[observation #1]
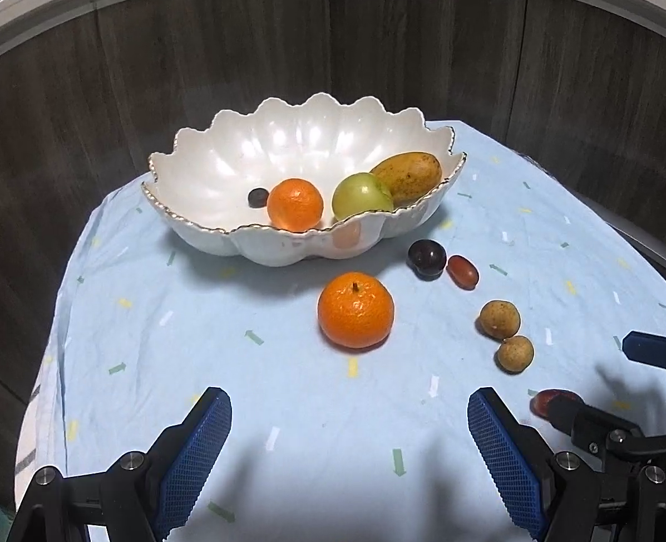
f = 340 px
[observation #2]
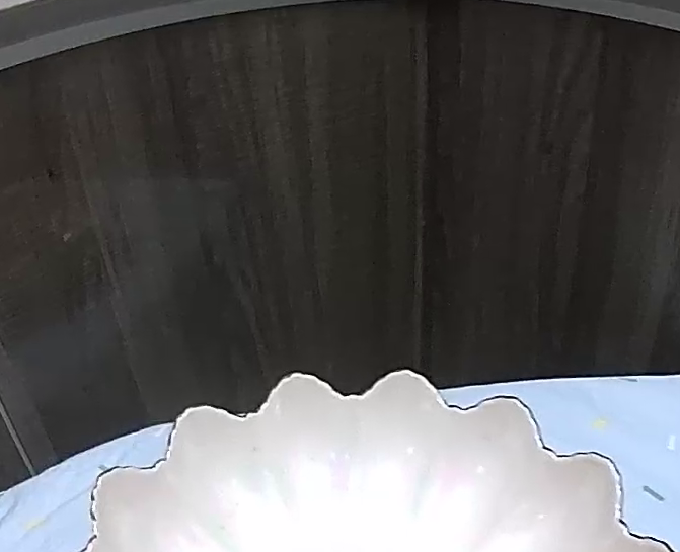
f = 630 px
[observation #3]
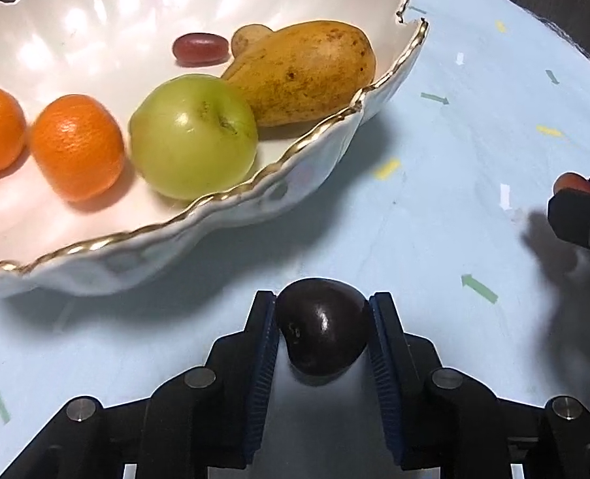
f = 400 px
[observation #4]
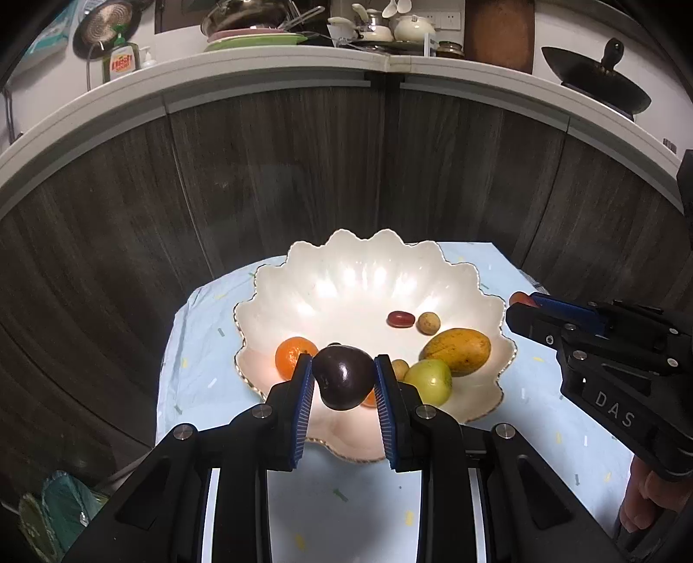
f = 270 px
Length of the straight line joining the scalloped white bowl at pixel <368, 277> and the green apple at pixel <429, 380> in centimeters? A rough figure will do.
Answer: 17 centimeters
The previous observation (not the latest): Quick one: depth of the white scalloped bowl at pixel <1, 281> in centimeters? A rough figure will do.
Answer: 9 centimeters
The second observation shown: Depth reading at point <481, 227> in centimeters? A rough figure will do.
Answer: 58 centimeters
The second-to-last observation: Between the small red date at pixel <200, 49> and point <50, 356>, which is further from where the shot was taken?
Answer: the small red date at pixel <200, 49>
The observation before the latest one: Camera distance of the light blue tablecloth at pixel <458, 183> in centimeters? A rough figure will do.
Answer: 16 centimeters
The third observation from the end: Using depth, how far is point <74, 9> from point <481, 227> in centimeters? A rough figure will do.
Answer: 40 centimeters
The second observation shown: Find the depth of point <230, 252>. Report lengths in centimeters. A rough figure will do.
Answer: 50 centimeters
